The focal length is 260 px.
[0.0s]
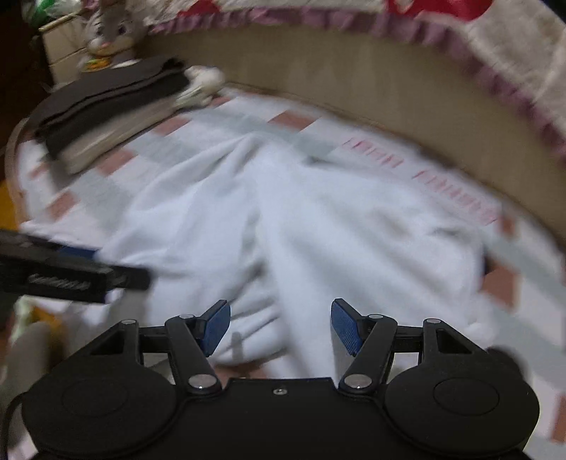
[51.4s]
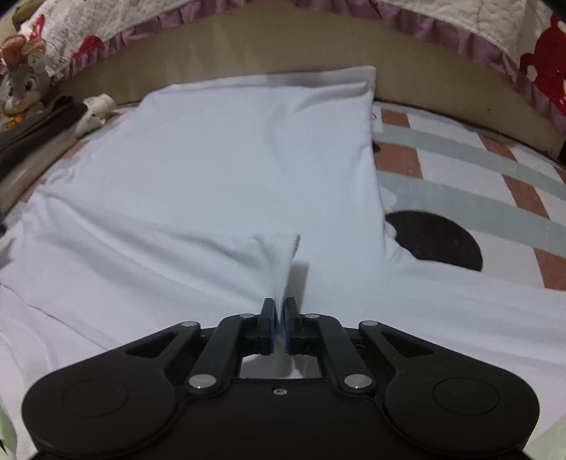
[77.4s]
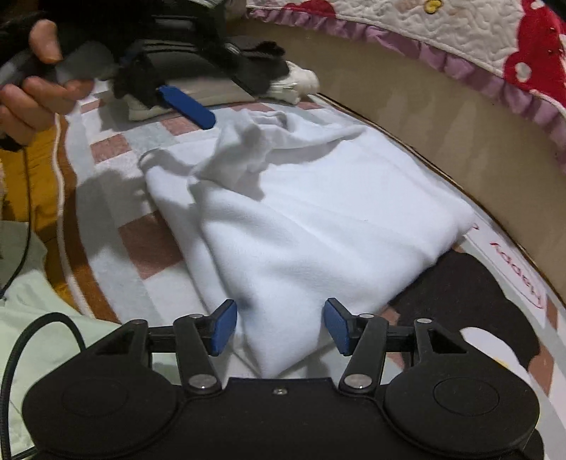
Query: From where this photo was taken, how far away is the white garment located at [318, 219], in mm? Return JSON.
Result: {"estimate_mm": 186}
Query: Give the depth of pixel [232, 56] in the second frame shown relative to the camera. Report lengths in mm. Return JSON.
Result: {"estimate_mm": 424}
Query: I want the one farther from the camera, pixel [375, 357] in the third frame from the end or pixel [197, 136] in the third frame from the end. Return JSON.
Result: {"estimate": "pixel [197, 136] in the third frame from the end"}
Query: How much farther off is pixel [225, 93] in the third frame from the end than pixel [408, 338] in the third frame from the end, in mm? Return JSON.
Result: {"estimate_mm": 463}
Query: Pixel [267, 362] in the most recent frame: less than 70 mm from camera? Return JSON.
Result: {"estimate": false}
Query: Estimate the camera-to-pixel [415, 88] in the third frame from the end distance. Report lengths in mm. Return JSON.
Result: {"estimate_mm": 349}
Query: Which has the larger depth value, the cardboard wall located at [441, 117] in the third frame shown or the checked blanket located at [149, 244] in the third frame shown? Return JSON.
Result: {"estimate": "cardboard wall"}
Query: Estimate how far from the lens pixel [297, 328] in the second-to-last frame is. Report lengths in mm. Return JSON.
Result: {"estimate_mm": 98}
